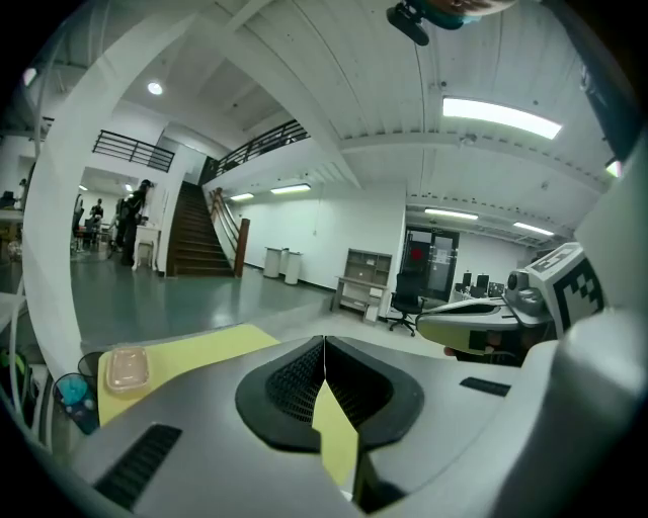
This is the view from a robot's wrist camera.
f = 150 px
What distance separates the point at (210, 244) from the point at (293, 132)? [meters]
3.18
how far the point at (453, 290) from the point at (242, 329)
[meters]
5.72
how far away is the point at (242, 329) from the camera in this shot
[meters]
0.63
The point at (221, 257) is how far from the point at (399, 344)? [meters]
3.99
which is deeper the point at (453, 290) or the point at (293, 132)
point at (453, 290)
